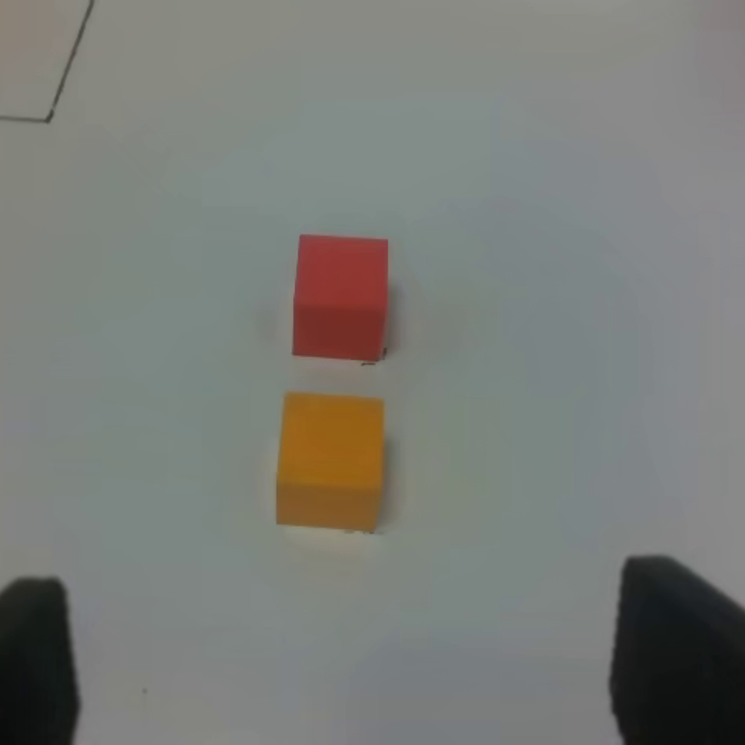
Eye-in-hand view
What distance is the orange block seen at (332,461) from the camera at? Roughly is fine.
~37 centimetres.

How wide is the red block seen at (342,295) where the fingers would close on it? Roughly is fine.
~4 centimetres.

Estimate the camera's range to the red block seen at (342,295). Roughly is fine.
~41 centimetres.

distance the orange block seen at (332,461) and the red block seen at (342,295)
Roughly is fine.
~8 centimetres.

